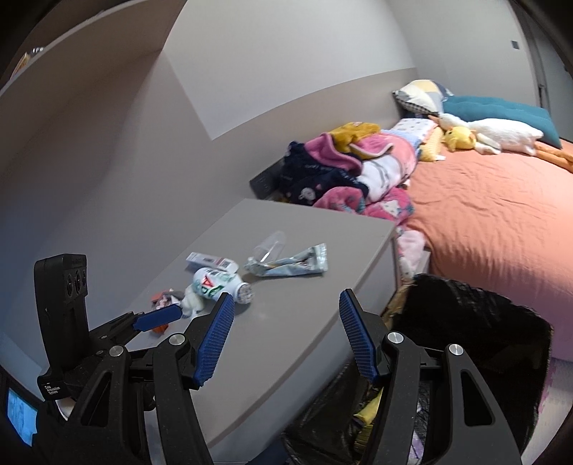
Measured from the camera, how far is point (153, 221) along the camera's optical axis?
0.521 metres

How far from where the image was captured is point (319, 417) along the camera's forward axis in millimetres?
246

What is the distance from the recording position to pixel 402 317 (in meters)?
0.367

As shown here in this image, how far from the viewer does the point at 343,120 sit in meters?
0.925

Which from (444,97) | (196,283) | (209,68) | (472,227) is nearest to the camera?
(196,283)

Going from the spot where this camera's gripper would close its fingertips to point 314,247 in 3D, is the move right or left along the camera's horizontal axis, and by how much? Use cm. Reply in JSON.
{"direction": "right", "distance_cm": 4.2}

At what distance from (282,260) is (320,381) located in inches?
8.26

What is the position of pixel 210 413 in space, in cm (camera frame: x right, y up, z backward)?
(-10.0, -22.4, -20.7)

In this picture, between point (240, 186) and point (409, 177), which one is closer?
point (240, 186)

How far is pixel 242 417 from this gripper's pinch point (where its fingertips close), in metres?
0.199

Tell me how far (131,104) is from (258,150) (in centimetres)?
43.9

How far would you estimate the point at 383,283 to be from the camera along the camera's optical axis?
0.359m

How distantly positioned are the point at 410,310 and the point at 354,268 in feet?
0.608

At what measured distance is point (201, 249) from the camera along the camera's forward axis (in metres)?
0.551

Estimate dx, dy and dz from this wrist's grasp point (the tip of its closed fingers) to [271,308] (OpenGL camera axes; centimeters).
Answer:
(-2.4, -6.4, -18.5)

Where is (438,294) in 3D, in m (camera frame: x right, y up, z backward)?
(0.268, -0.094, -0.313)

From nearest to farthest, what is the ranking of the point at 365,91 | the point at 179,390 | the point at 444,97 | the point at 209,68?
the point at 179,390 < the point at 209,68 < the point at 365,91 < the point at 444,97

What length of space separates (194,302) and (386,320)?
342 millimetres

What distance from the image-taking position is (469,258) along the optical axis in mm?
518

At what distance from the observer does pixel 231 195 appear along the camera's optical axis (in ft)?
2.179

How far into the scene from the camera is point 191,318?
0.350 metres

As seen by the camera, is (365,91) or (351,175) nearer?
(351,175)

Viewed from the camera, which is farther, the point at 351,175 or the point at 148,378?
the point at 351,175

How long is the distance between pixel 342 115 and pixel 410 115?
0.867 metres

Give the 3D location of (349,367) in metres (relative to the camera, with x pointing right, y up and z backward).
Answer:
(0.094, -0.191, -0.284)

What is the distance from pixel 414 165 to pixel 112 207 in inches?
44.34

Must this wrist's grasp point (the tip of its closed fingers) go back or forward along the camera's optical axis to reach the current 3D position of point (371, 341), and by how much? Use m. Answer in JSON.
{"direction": "back", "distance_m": 0.056}
